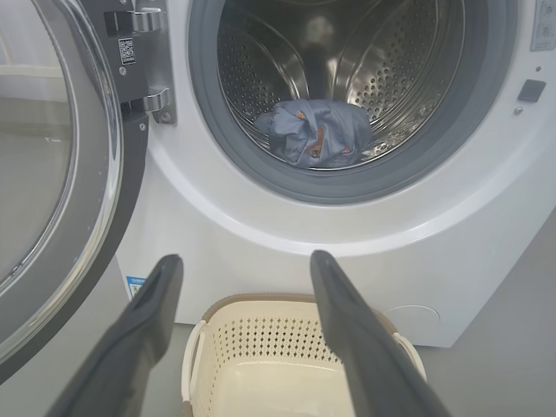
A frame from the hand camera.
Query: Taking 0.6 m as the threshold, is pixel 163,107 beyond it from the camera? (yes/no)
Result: no
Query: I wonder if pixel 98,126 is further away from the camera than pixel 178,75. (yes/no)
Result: no
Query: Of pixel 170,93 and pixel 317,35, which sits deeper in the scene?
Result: pixel 317,35
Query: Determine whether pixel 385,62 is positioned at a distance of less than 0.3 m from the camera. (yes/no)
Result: no
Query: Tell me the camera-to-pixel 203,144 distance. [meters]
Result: ~0.374 m
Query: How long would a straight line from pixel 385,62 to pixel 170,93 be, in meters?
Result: ~0.469 m
